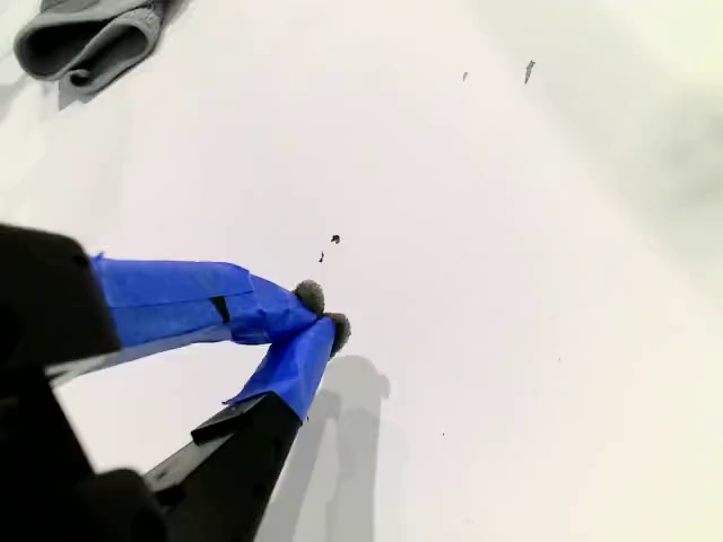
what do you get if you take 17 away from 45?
it's 28
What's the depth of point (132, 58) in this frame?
27.4 cm
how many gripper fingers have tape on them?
two fingers
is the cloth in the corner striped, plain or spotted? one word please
plain
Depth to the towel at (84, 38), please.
28.6 cm
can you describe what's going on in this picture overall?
a black gripper with blue tape wrapped around its fingers reaches in from the lower left over a white surface. its grey fingertips are close together, and a folded grey cloth sits in the top left corner. the surface is mostly bare apart from a few small dark marks and the gripper's shadow.
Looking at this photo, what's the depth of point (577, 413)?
13.0 cm
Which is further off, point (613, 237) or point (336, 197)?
point (336, 197)
